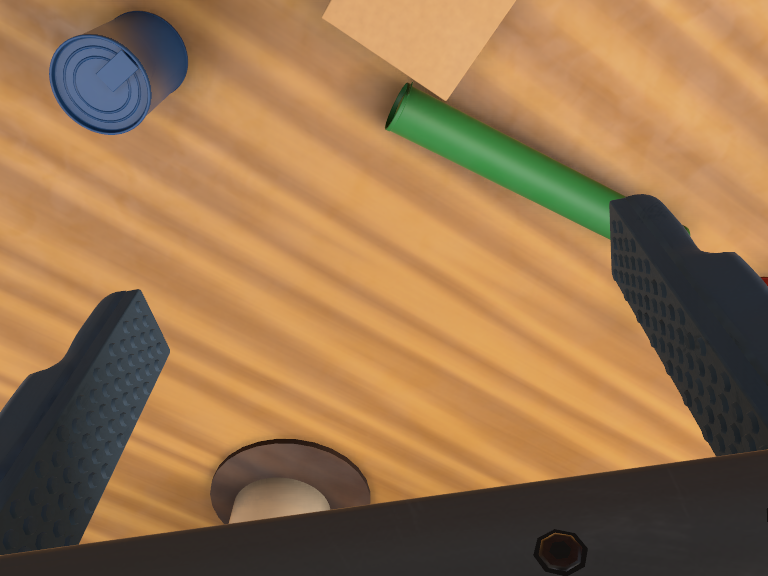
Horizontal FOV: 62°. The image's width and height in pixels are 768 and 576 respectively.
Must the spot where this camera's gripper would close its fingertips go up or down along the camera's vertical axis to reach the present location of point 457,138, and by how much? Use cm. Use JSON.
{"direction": "up", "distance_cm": 10.8}

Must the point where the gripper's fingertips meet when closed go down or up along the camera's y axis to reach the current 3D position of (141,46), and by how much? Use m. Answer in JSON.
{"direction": "up", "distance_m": 0.151}

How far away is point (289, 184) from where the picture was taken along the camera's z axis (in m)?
0.529

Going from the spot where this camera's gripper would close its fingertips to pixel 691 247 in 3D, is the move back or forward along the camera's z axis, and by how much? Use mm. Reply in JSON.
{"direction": "back", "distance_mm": 34}

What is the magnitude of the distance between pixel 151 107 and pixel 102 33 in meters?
0.050

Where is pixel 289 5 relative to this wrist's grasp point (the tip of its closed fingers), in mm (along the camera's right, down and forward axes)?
(-65, -199, 303)

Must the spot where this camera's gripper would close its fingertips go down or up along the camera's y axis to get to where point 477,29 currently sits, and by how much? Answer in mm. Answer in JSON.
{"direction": "up", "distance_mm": 150}

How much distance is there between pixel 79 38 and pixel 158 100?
0.197ft

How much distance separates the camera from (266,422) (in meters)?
0.670

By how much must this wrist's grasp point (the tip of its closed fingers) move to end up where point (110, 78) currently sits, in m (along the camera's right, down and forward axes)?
(-0.167, -0.128, 0.244)

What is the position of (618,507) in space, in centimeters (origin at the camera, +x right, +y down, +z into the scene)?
(2.3, 2.1, 6.2)

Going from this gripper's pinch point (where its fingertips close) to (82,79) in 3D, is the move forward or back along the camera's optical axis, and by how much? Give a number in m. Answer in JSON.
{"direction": "forward", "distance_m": 0.247}

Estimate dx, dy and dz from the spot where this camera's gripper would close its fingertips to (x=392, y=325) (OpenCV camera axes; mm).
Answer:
(11, 37, 449)

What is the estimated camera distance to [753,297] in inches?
4.07

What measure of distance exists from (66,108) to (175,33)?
0.103m

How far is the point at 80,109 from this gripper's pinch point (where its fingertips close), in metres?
0.339

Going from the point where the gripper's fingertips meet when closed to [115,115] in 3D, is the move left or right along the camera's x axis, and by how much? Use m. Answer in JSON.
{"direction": "left", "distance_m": 0.170}

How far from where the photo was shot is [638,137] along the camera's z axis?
506 millimetres

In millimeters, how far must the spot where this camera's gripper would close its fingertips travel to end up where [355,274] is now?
421

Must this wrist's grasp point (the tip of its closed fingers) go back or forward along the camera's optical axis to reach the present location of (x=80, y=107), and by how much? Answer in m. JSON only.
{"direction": "forward", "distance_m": 0.256}
